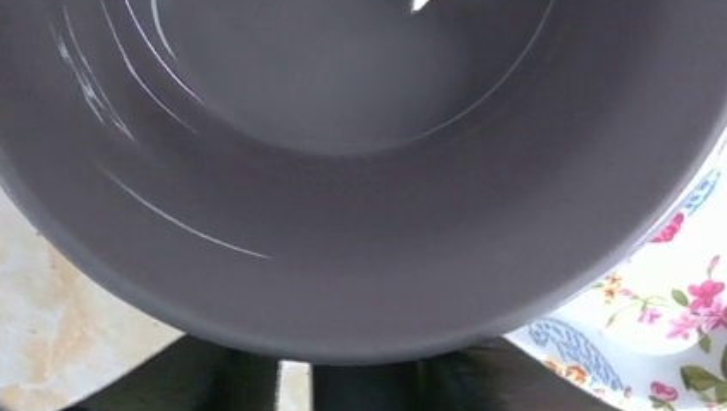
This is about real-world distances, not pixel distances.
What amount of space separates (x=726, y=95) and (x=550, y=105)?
27mm

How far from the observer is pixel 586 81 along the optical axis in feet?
0.34

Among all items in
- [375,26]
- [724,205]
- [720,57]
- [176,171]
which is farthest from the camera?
[724,205]

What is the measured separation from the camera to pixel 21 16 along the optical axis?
0.303 ft

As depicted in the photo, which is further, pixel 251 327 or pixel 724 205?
pixel 724 205

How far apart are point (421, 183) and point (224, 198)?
3.0cm

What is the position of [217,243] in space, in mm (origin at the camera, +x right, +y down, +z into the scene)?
(-20, 5, 100)

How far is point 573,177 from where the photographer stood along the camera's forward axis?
9.6 centimetres

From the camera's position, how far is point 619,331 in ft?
0.68

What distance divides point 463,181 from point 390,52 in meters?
0.03

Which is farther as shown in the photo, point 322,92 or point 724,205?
point 724,205

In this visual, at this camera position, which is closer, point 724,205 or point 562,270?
point 562,270

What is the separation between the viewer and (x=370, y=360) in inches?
3.69

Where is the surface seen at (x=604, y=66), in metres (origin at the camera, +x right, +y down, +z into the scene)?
(0.033, -0.019, 0.102)

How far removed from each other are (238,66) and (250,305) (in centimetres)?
5.0

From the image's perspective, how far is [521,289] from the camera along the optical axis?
9.3cm

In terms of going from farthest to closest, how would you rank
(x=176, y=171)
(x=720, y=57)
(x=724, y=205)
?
(x=724, y=205) → (x=176, y=171) → (x=720, y=57)

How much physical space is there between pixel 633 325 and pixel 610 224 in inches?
4.96

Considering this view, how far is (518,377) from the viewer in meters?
0.09

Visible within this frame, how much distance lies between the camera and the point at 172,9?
12.7 centimetres

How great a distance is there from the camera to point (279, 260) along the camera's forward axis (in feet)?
0.33

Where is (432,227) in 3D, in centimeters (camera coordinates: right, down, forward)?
(0.9, 0.3, 10.3)

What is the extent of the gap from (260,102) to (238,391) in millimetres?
58
